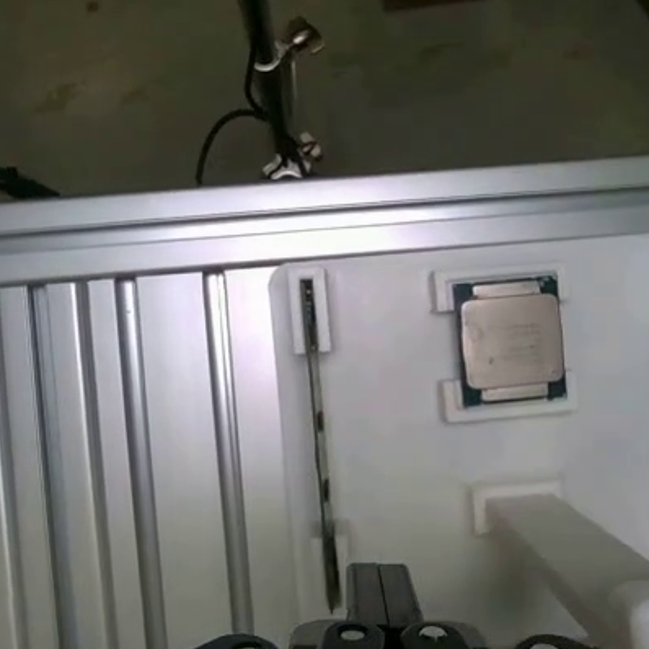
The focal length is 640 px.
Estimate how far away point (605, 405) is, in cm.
28.3
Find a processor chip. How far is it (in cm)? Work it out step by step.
Pixel: (512, 343)
Edge pixels: (505, 283), (515, 400)
Apparent size = √((515 − 505)² + (400 − 283)²) = 117 px
Actual size ≈ 5.0 cm
Distance = focal length × actual size / apparent size = 640 × 5.0 / 117 = 27.4 cm
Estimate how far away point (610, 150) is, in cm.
115.5
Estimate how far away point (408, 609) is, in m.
0.126
